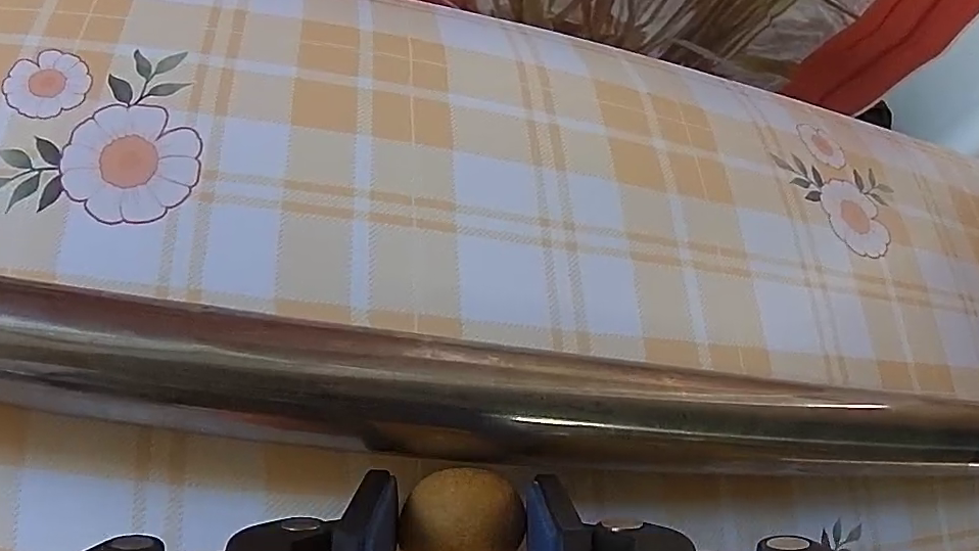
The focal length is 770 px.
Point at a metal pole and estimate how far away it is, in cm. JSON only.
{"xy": [53, 349], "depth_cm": 13.9}
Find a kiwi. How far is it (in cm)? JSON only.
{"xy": [462, 523], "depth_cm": 14.5}
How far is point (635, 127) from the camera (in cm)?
26.0
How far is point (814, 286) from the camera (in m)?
0.26
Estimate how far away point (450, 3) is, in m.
0.57
